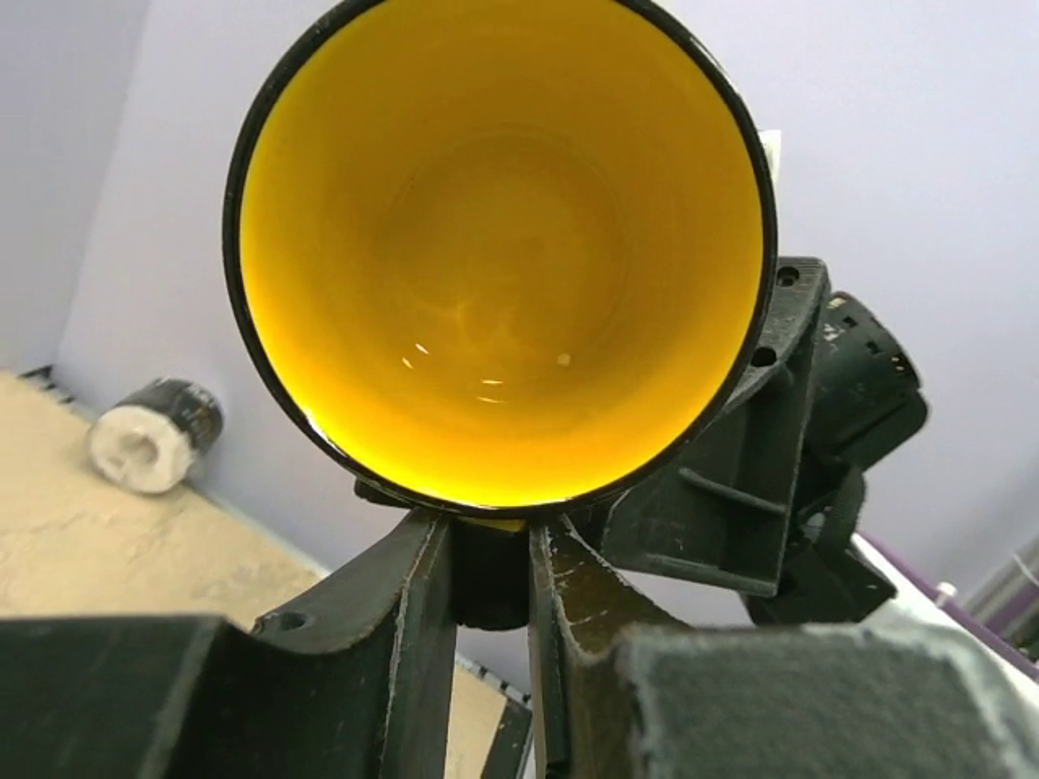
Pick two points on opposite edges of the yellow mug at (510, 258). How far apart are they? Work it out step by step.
True span: about 9.1 cm
Opposite edges: (226, 258), (775, 258)
Span in pixels = 775 - 226 = 549 px
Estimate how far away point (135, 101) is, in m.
0.682
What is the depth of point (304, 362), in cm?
11.6
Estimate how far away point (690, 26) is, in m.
0.541
